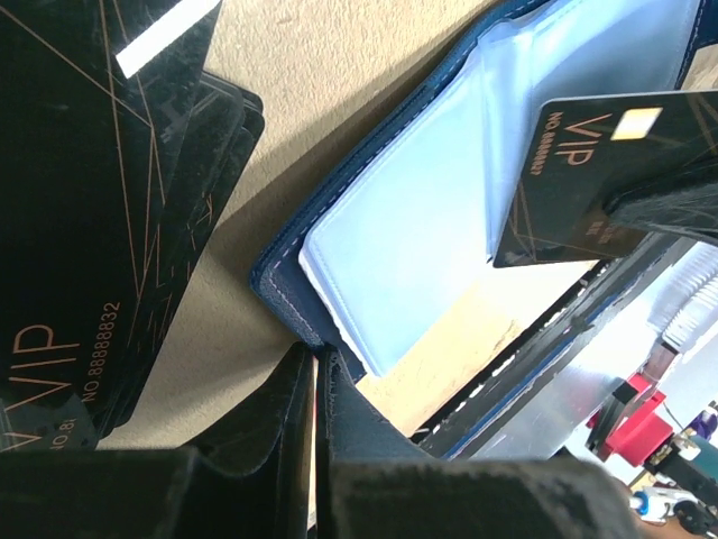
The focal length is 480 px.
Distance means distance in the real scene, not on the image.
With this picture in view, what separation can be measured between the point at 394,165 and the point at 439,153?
0.61 inches

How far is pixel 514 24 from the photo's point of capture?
11.4 cm

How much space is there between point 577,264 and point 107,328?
0.847ft

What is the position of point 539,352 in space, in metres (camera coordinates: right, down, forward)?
(0.121, 0.055, 0.327)

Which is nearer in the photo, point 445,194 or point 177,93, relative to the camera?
point 177,93

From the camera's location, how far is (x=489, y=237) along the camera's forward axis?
17.2cm

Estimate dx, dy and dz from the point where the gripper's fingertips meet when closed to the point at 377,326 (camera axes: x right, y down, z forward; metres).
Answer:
(0.019, -0.008, 0.002)

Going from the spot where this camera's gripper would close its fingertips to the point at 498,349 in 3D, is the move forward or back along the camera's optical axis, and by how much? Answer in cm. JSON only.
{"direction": "forward", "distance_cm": 13.9}

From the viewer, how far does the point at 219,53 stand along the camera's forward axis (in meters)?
0.081

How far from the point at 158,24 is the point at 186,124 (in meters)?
0.015

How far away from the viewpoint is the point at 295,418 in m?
0.090

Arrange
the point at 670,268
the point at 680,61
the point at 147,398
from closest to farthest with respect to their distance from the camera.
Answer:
the point at 147,398 < the point at 680,61 < the point at 670,268

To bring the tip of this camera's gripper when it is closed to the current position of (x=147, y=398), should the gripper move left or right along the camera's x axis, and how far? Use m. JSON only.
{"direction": "left", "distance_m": 0.041}

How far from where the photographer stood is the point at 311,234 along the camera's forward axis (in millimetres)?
107

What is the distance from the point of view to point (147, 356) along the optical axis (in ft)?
0.345

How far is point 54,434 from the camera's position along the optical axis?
0.304 ft

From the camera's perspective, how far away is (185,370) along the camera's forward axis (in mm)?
124

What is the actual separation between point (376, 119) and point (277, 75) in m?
0.030

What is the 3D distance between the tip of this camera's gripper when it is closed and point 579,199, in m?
0.099

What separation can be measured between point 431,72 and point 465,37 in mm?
11

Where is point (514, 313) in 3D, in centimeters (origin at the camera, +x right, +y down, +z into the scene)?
(8.4, 2.4, 26.3)

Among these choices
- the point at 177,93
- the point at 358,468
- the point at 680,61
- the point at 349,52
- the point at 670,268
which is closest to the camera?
the point at 358,468

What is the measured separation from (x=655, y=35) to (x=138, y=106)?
143 mm

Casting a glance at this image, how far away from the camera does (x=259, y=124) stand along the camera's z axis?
8.8 cm

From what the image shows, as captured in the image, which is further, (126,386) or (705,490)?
(705,490)

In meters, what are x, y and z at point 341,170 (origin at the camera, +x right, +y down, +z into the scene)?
(-0.004, -0.023, 0.111)

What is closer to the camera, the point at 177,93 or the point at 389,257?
the point at 177,93
